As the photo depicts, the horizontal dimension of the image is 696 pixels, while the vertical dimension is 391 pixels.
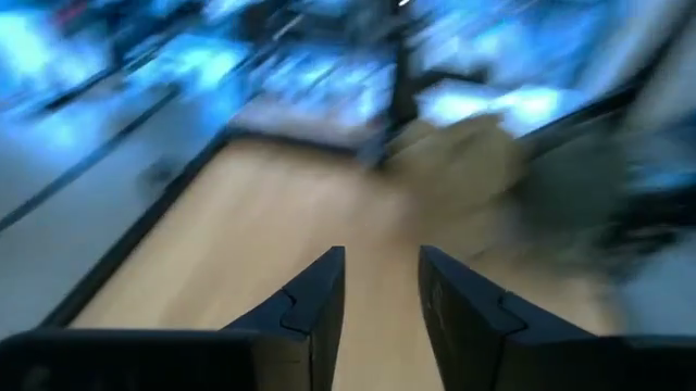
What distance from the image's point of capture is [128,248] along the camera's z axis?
1.618ft

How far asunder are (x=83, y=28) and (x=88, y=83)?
1.252ft

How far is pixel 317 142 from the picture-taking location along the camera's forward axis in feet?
2.38

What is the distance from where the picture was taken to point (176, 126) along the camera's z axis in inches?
86.53

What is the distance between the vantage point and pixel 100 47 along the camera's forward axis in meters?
2.61

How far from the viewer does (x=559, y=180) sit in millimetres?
505

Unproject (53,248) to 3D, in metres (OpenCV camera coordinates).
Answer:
(-1.276, 0.211, 1.493)

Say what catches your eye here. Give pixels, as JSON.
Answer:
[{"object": "beige hat", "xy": [457, 163]}]

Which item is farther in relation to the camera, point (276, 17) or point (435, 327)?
point (276, 17)

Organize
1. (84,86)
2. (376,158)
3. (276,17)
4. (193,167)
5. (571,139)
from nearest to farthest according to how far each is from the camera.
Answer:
(571,139)
(193,167)
(376,158)
(276,17)
(84,86)

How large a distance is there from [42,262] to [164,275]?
141.4cm

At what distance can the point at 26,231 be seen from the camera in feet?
5.05

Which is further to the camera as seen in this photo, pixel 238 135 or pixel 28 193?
pixel 28 193

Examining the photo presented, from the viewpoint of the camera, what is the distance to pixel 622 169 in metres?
0.49

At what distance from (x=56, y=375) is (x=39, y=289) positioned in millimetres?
1803

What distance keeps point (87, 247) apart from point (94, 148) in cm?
75.4

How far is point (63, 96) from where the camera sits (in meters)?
2.35

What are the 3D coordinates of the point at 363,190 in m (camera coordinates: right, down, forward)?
(0.022, -0.015, 0.638)
